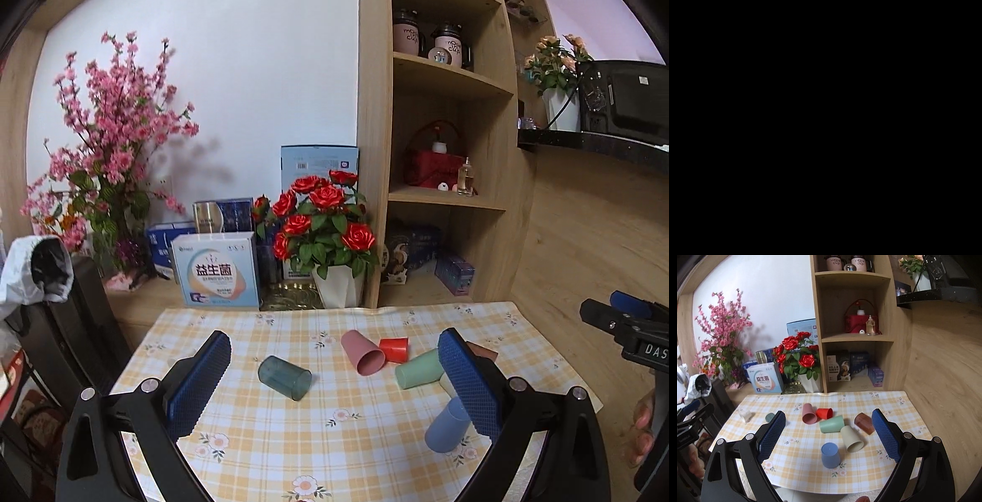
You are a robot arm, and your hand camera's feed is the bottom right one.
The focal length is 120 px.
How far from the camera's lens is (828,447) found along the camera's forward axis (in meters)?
0.336

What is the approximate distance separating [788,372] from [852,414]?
405mm

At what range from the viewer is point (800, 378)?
0.723 m

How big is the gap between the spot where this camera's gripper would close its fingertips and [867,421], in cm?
39.9

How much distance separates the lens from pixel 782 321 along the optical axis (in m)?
0.885

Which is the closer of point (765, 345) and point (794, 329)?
point (794, 329)

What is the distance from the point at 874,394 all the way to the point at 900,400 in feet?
0.609

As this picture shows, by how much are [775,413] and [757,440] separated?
0.646m

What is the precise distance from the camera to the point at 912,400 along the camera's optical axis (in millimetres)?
593

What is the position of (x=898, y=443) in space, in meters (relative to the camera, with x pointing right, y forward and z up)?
(0.050, 0.064, -0.044)

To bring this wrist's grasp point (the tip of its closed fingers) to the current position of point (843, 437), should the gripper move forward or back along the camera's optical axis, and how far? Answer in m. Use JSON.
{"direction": "forward", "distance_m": 0.298}

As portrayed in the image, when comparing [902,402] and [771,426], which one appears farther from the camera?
[902,402]

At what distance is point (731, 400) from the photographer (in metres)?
0.845

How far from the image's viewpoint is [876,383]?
0.819 metres

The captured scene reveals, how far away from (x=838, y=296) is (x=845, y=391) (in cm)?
75.0

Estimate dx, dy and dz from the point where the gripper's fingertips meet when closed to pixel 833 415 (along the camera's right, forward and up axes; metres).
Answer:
(0.032, 0.476, -0.143)

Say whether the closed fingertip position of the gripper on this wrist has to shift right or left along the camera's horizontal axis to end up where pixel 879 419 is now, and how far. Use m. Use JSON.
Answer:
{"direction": "right", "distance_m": 0.047}

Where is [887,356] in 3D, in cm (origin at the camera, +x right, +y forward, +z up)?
(39.3, 69.2, 16.1)

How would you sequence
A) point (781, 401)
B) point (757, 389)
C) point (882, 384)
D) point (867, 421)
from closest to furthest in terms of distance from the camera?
point (867, 421) → point (781, 401) → point (882, 384) → point (757, 389)

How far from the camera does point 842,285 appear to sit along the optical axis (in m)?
0.607

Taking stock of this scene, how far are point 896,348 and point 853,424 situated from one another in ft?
1.611

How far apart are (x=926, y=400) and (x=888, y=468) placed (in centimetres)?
39.5

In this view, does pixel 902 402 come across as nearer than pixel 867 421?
No

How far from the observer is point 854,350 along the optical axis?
96.8cm

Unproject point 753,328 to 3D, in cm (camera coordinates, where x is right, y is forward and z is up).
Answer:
(-72.7, 91.2, 51.9)

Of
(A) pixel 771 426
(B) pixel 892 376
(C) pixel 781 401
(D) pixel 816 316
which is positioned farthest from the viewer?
(C) pixel 781 401

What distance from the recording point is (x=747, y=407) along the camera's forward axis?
694 mm
